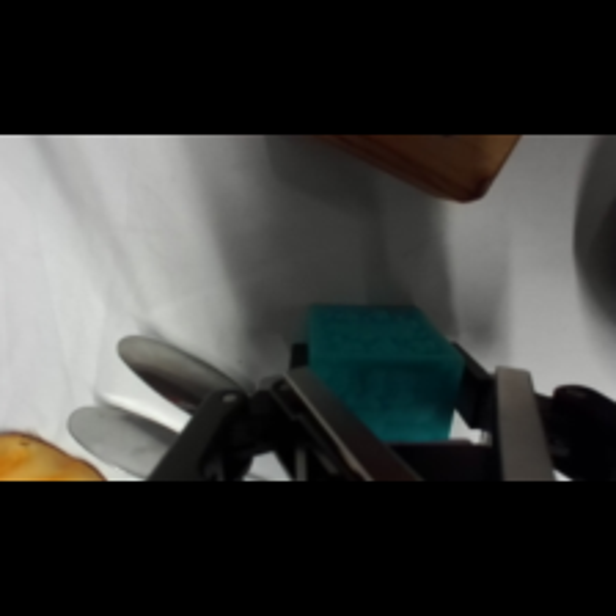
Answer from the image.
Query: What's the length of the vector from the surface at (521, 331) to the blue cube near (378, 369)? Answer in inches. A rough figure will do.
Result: Approximately 4 inches.
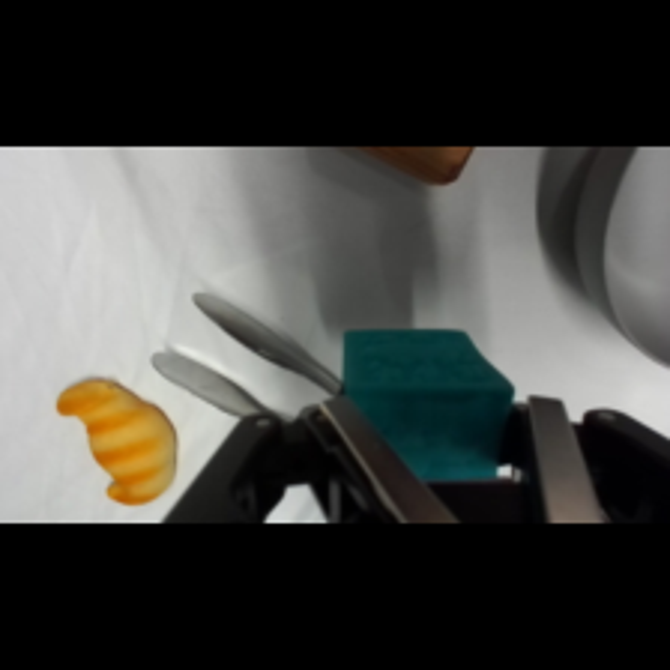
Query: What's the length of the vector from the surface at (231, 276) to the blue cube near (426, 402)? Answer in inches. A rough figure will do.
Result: Approximately 6 inches.
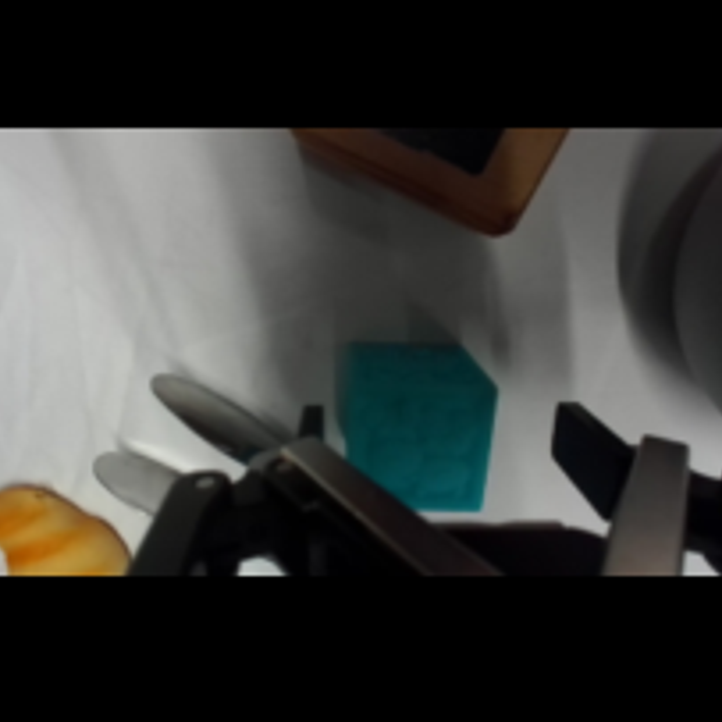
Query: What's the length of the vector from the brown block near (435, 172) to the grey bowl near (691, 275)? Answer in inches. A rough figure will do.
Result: Approximately 4 inches.
